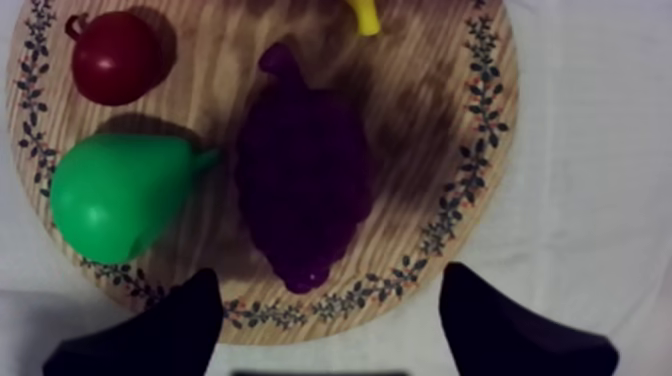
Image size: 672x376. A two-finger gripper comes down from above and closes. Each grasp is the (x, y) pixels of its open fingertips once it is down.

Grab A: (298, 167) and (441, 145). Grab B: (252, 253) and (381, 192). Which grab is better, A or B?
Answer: B

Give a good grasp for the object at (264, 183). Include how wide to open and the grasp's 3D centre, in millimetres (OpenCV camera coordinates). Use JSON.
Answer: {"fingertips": [[217, 183], [381, 173]], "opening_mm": 84, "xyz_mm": [-24, -5, 194]}

